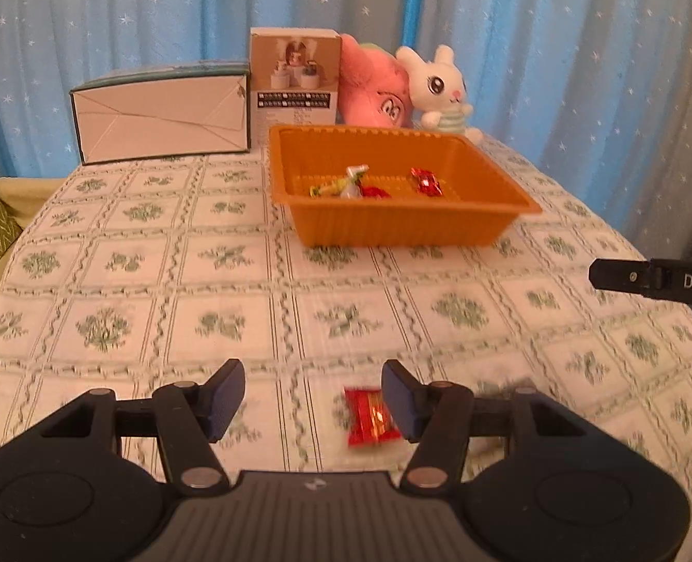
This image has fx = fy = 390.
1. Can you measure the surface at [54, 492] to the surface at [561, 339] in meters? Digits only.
0.373
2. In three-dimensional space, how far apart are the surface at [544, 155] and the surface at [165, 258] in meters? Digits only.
0.959
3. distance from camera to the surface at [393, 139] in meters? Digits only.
0.494
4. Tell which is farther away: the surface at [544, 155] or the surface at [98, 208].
surface at [544, 155]
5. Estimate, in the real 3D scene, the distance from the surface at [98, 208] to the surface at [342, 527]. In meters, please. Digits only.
0.471
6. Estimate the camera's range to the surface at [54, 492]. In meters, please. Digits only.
0.044
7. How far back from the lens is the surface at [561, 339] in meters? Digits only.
0.319
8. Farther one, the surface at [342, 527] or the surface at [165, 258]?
surface at [165, 258]
